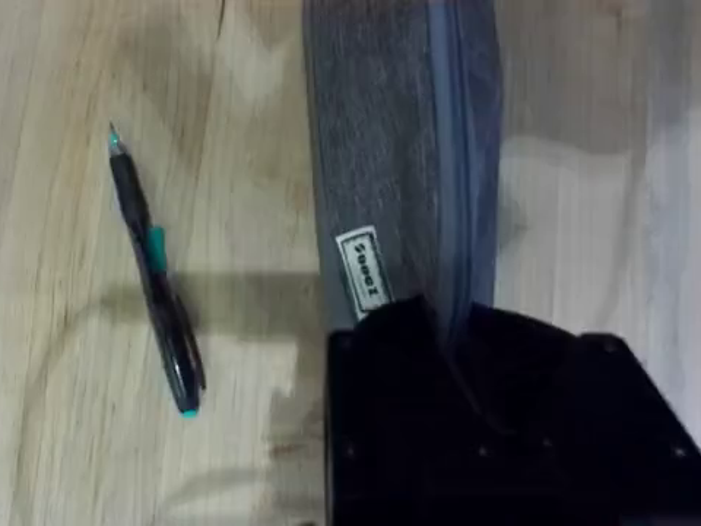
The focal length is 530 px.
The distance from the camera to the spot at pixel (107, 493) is 0.240 meters.
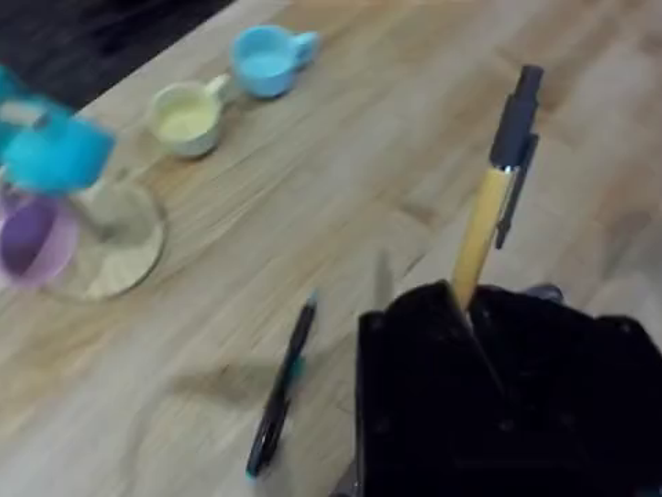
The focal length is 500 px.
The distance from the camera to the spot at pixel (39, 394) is 0.376 meters.
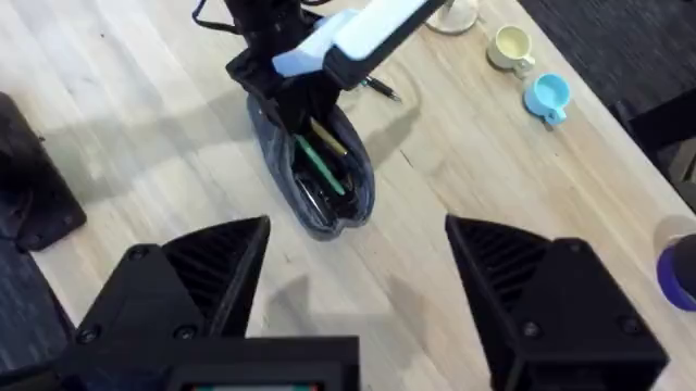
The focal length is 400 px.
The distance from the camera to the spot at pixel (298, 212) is 0.496 meters.
